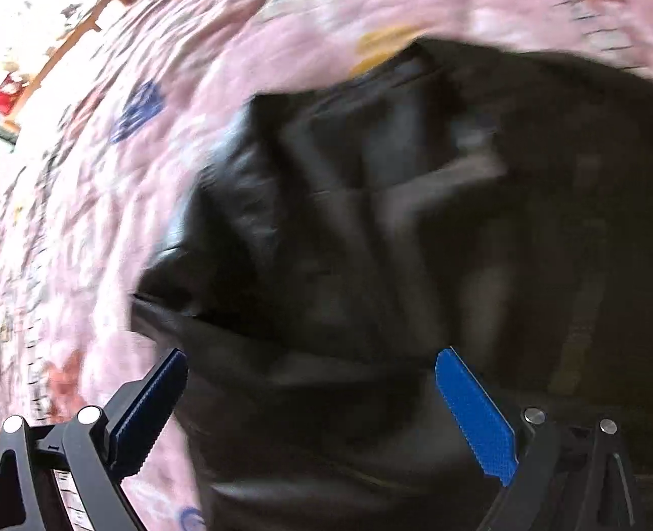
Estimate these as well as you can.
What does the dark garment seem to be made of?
Leather or a leather-like material

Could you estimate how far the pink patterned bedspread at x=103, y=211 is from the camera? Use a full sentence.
Along the camera's viewing axis, the pink patterned bedspread at x=103, y=211 is 35.4 cm out.

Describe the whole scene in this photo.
A dark, shiny garment that looks like a jacket lies spread over pink patterned fabric. Two black gripper fingers, one showing a bright blue textured pad, reach in from the bottom edge. A bright, blurry area with a bit of red and a wooden-looking edge is visible in the top left corner.

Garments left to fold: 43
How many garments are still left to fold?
43 garments

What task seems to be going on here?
Handling a garment, possibly folding it

